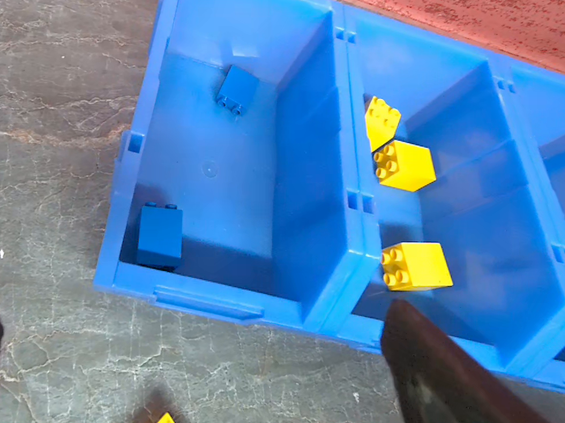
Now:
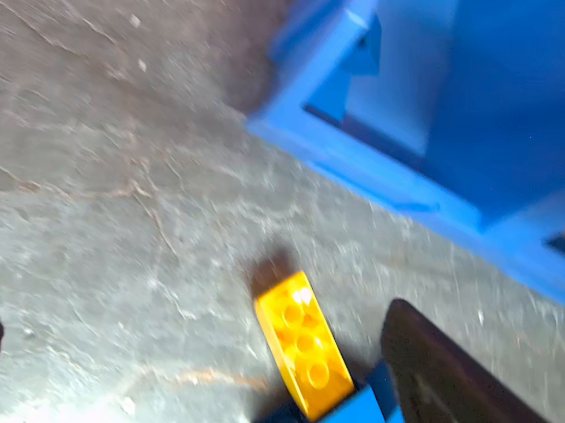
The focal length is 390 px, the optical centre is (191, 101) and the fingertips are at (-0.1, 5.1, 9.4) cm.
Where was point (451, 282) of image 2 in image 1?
[321, 370]
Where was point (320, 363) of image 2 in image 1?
out of view
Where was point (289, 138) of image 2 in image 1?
[122, 290]
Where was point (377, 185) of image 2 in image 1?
[214, 307]
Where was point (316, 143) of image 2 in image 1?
[147, 287]
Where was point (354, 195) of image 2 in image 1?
[216, 315]
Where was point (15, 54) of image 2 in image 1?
out of view
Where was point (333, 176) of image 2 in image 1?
[182, 307]
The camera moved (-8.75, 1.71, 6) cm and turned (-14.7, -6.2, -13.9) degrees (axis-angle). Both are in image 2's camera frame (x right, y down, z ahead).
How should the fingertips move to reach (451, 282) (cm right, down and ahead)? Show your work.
Same point in image 1: (321, 370)
Lens distortion: small
Without the rotation = (321, 370) rotated by (14.7, 6.2, 13.9) degrees = (297, 273)
Disparity in x = 297 - 451 = -154 px
Pixels from centre = 297 - 191 = 106 px
Depth = (focal length · move right - pixels from centre · move ahead) / disparity = (390 · (-8.75) - 106 · 6) / (-154) = (-3412.5 - 636) / (-154) = -4048.5 / (-154) = 26.3 cm
Right of the camera ≈ 17.6 cm
Down from the camera ≈ 11.4 cm
From the fingertips = (right, down, depth) - fingertips = (17.6, 11.4, 26.3) - (-0.1, 5.1, 9.4) = (17.7, 6.3, 16.9) cm
Would closing now pinch that exact spot? no
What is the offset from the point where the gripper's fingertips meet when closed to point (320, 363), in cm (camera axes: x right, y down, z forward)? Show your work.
Same point in image 1: out of view, so can't triangulate
Depth ≈ 22.0 cm
Right of the camera ≈ 7.3 cm
Down from the camera ≈ 13.9 cm
From the fingertips = (right, down, depth) - fingertips = (7.3, 13.9, 22.0) - (-0.1, 5.1, 9.4) = (7.4, 8.8, 12.6) cm
Would closing now pinch that exact spot? no
